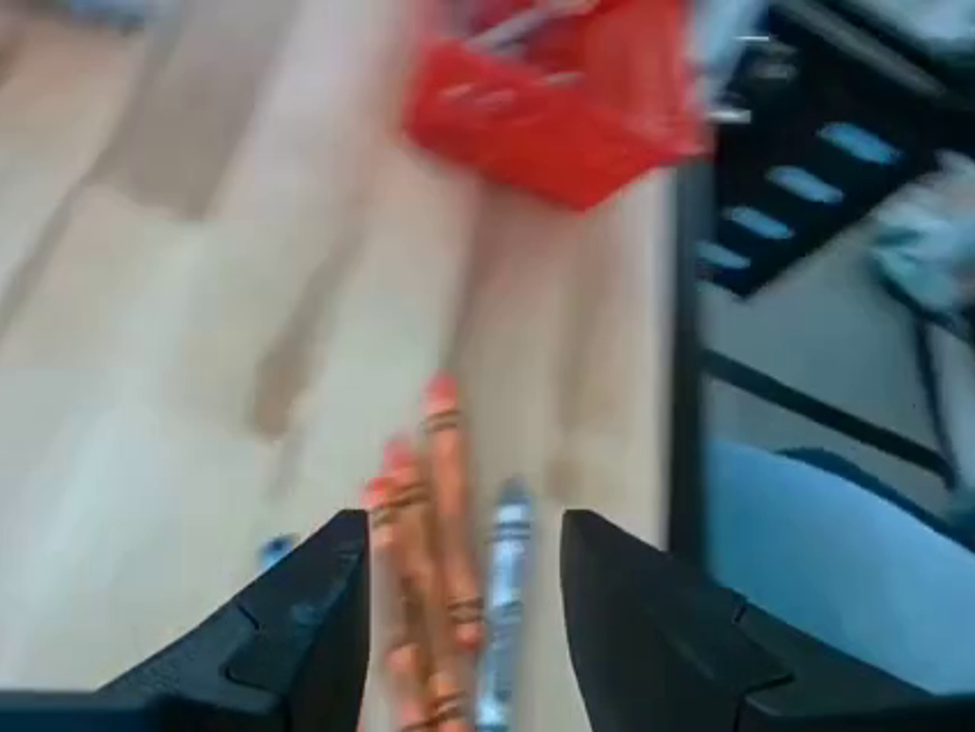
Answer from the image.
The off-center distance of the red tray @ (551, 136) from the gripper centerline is 0.043 m right.
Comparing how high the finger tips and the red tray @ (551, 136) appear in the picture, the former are lower.
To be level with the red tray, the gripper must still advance 0.197 m.
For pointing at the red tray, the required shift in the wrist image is up.
